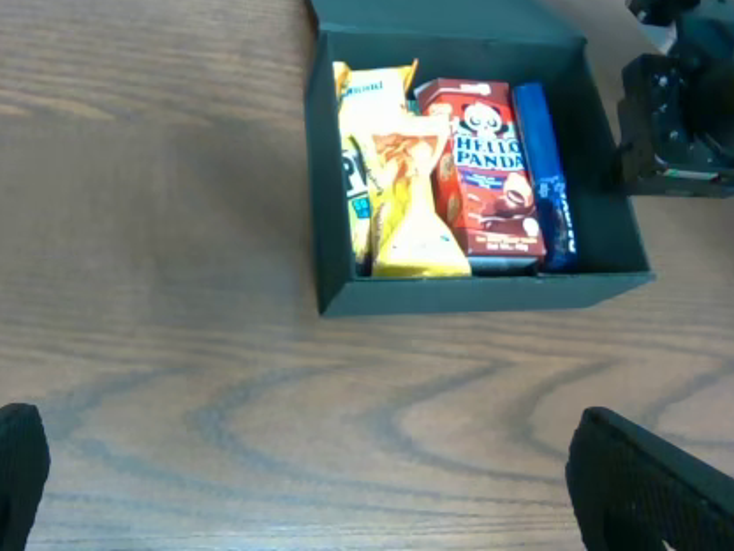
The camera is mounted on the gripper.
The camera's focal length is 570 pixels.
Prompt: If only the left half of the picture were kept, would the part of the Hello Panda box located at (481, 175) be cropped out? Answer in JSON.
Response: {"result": "yes"}

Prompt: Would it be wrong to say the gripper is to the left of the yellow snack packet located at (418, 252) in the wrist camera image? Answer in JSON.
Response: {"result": "no"}

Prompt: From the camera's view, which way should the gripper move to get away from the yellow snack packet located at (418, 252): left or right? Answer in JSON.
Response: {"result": "left"}

